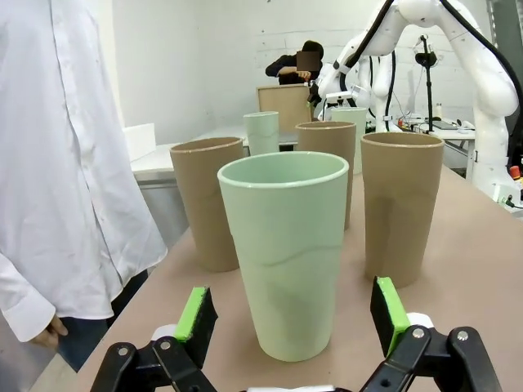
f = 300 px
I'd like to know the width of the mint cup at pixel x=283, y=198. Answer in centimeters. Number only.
7.1
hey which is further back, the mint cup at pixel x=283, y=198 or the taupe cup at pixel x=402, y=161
taupe cup
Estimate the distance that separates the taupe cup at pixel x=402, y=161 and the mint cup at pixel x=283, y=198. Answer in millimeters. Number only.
141
